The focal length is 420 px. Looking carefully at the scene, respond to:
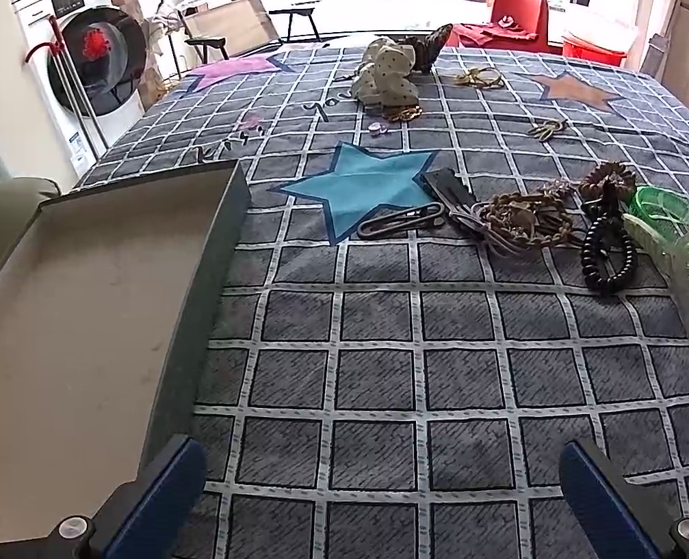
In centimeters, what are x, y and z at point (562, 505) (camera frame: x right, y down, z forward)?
(9.2, 9.5, 14.4)

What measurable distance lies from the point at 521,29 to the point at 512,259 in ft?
5.893

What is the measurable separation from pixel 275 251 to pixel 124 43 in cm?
183.2

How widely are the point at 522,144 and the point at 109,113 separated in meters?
1.891

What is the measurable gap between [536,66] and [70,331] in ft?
2.053

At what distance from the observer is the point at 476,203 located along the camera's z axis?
0.273m

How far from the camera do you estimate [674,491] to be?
13.4 centimetres

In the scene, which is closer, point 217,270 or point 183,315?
point 183,315

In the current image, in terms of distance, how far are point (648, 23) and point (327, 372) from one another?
234.3 centimetres

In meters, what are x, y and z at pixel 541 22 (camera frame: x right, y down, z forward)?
(0.793, -1.115, 1.404)

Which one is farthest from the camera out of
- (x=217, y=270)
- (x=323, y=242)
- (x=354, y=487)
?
(x=323, y=242)

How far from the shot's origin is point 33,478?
17.0cm

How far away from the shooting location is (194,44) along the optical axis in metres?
1.391

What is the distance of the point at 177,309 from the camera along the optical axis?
24.2 cm

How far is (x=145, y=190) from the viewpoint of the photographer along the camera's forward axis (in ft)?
0.985

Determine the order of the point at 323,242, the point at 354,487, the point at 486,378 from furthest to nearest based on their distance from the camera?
1. the point at 323,242
2. the point at 486,378
3. the point at 354,487

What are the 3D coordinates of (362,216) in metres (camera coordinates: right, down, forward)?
(0.012, -0.042, 0.285)

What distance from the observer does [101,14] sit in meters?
1.300

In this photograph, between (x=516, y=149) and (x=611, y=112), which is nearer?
(x=516, y=149)

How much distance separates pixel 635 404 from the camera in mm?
169

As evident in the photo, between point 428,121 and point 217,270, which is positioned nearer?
point 217,270

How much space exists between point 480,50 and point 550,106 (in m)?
0.223

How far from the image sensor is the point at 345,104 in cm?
42.5
